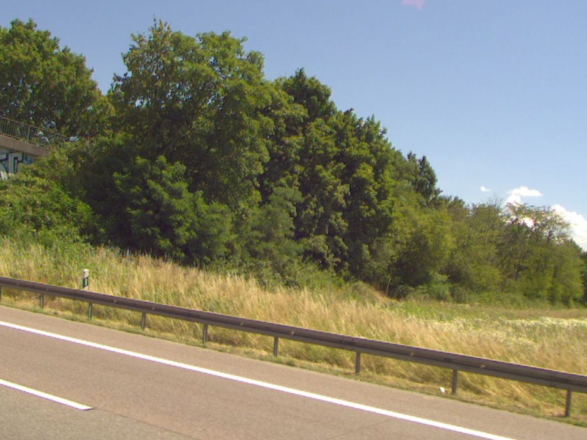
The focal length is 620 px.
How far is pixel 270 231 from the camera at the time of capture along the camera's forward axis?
38520 mm

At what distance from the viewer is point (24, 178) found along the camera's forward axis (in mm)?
32355

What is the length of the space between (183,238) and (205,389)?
2277 centimetres

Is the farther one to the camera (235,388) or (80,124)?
(80,124)

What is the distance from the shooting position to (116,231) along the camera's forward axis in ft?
103

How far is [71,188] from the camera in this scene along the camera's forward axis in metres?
32.5

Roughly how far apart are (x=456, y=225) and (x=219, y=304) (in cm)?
4957

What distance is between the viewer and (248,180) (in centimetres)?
4099

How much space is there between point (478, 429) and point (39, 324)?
32.4 feet

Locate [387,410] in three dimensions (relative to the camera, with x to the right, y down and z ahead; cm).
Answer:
(137, 267, 890)

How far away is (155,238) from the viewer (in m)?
30.4

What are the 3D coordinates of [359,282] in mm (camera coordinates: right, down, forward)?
(4649, 4297, 44160)

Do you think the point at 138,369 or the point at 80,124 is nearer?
the point at 138,369

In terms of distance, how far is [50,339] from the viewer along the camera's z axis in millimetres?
11348

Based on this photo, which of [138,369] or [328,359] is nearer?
[138,369]

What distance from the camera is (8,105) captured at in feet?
142

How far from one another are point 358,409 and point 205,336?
857 cm

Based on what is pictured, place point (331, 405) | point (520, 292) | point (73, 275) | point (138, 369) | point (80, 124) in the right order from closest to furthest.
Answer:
point (331, 405), point (138, 369), point (73, 275), point (80, 124), point (520, 292)

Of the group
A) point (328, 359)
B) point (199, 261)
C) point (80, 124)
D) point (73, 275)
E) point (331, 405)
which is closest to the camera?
point (331, 405)

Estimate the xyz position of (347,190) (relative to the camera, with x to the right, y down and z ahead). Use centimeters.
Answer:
(377, -199, 4442)

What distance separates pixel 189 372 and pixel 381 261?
3777 centimetres

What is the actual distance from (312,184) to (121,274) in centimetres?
3025

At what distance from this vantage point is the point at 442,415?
29.8 feet
